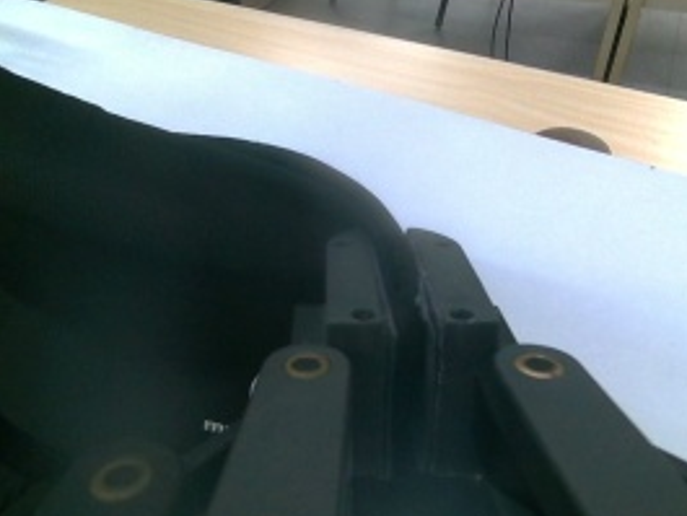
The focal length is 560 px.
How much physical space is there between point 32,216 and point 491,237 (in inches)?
7.69

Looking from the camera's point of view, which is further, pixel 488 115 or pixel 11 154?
pixel 488 115

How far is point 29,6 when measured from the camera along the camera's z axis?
1.650 ft

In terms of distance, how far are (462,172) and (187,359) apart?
19.2 centimetres

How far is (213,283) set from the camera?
0.518 ft

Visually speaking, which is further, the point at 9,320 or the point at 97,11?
the point at 97,11

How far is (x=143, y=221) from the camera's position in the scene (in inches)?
6.08

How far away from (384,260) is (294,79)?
30.7cm

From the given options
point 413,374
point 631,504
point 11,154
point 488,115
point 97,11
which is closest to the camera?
point 631,504

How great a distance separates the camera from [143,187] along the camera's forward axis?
0.153 m

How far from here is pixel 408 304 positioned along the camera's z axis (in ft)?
0.295

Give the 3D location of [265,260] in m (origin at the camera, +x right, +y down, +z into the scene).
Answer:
(-0.021, 0.001, 0.152)

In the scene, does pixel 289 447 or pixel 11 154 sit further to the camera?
pixel 11 154

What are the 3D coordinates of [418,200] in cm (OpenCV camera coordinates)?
(3.9, -3.0, 29.1)

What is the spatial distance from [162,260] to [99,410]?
0.051m

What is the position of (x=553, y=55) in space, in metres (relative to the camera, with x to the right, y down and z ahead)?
(0.572, -0.552, 1.519)

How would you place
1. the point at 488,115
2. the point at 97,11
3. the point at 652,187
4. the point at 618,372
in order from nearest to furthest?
the point at 618,372, the point at 652,187, the point at 488,115, the point at 97,11

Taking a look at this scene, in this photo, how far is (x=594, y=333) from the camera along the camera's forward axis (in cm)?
23.1

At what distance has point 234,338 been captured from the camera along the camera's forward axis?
163 millimetres

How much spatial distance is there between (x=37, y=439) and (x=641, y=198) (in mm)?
278

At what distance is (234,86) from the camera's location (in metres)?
0.380

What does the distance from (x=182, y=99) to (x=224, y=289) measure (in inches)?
10.14

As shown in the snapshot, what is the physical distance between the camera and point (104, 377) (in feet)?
0.553
